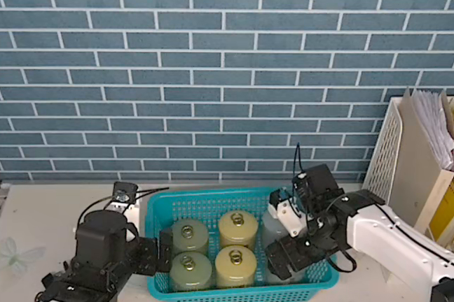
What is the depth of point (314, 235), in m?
0.833
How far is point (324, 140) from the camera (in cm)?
117.7
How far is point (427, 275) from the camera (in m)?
0.598
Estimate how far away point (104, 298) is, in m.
0.656
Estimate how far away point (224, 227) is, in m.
1.041
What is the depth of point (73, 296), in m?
0.641
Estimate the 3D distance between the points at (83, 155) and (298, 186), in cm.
59.7
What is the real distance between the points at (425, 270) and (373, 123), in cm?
62.3
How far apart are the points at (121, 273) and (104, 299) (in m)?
0.074
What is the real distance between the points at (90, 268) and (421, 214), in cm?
57.9
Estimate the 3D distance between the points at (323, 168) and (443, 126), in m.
0.254
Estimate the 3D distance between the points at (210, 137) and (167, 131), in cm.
9.8
